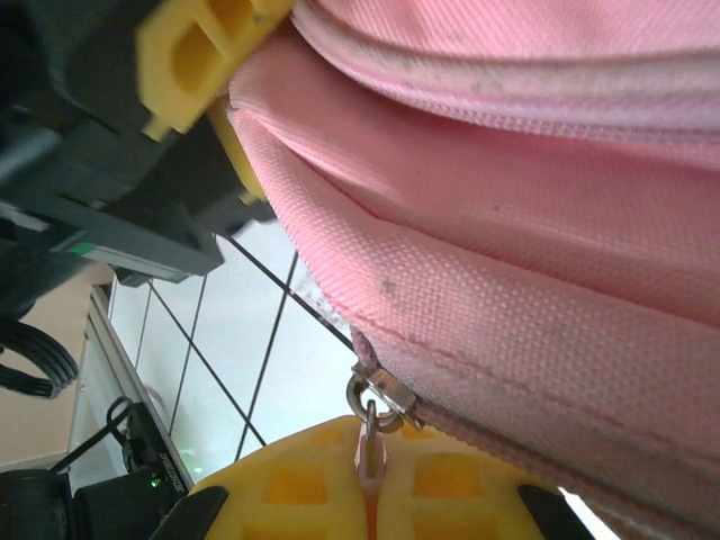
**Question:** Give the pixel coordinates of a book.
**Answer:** I'd need a view that shows the book, and this one doesn't.

**Question:** i need the depth for the bag @ (506, 281)
[mm]
**Answer:** 63 mm

